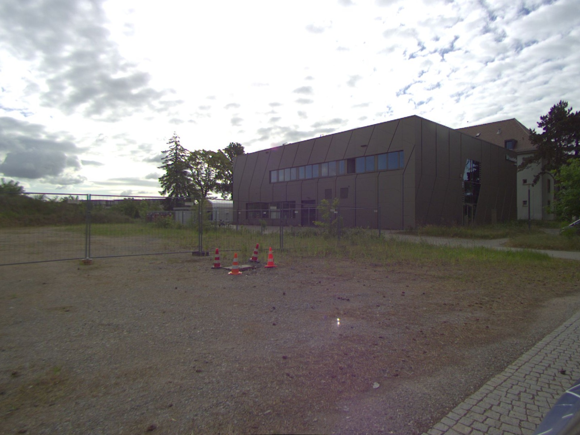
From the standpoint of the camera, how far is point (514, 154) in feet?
160

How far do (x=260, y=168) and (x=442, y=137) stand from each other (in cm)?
2357

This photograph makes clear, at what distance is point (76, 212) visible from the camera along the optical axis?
6143 centimetres

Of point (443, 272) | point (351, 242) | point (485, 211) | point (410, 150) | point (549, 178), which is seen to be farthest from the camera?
point (549, 178)

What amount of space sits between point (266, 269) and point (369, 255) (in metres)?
5.61

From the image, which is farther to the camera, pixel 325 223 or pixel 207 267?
pixel 325 223

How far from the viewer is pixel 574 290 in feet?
24.5

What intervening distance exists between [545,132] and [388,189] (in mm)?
34793

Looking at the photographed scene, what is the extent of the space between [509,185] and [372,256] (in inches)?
1672

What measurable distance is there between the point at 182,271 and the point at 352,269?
436 cm

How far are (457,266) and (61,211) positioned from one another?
2594 inches

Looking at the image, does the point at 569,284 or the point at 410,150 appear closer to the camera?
the point at 569,284

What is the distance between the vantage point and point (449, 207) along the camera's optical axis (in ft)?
118

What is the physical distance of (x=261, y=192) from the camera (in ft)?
160

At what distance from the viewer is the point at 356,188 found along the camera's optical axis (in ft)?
120

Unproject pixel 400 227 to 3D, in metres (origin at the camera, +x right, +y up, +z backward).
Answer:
(10.06, -0.83, -32.87)

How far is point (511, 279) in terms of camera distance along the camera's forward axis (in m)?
8.83

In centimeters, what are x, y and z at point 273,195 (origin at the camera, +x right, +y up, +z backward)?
(-221, 282, -4694)

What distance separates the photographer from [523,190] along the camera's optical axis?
196ft

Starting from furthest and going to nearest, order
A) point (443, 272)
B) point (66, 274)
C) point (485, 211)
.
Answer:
point (485, 211) → point (443, 272) → point (66, 274)

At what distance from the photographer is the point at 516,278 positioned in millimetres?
8819

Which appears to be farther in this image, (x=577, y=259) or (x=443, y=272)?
(x=577, y=259)

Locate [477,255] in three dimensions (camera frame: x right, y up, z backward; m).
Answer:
(6.51, -1.26, -12.50)
